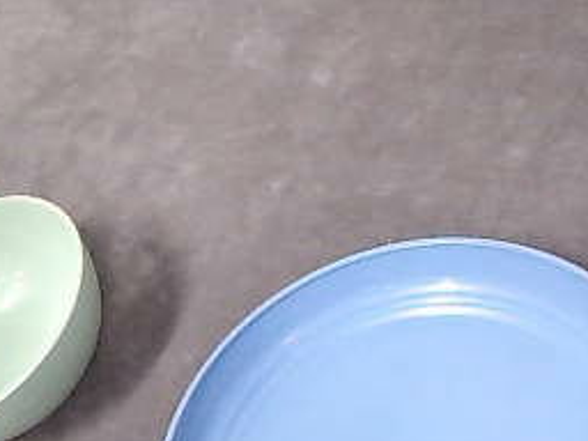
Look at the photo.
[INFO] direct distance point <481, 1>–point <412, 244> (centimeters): 17.2
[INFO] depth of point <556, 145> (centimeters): 47.7
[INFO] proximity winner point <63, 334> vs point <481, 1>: point <63, 334>
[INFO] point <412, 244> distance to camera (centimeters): 43.7
